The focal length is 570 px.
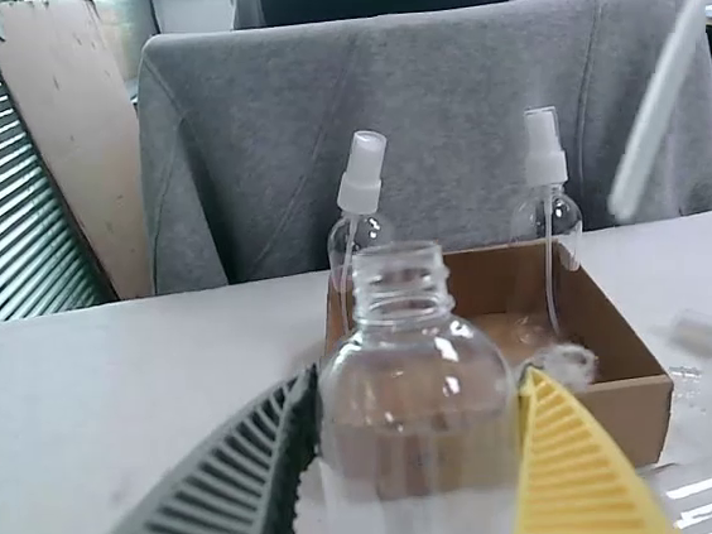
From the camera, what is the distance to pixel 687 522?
0.250 meters

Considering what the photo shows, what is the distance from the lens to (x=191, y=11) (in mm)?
2160

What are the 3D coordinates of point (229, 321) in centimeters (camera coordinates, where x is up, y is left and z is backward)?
(-4.5, 10.6, -47.8)

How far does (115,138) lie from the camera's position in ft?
4.237

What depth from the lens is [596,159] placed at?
21.83 inches

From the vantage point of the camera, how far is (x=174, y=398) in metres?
0.402

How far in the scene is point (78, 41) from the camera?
4.015ft

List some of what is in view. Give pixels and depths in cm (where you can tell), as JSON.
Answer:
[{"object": "cardboard box", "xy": [624, 378]}, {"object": "open bottle", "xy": [403, 350], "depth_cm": 11.6}]

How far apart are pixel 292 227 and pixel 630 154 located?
33.2 centimetres

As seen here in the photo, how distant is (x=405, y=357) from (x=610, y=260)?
1.354 ft

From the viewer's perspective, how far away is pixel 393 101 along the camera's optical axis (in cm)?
46.7

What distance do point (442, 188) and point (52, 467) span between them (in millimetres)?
360

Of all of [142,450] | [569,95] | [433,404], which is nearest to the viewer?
[433,404]

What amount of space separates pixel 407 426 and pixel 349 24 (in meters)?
0.396

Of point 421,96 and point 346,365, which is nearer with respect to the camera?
point 346,365

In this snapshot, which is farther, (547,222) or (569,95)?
(569,95)

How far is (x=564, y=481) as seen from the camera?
0.090 m

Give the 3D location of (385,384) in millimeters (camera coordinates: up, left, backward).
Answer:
(-24, -6, -115)
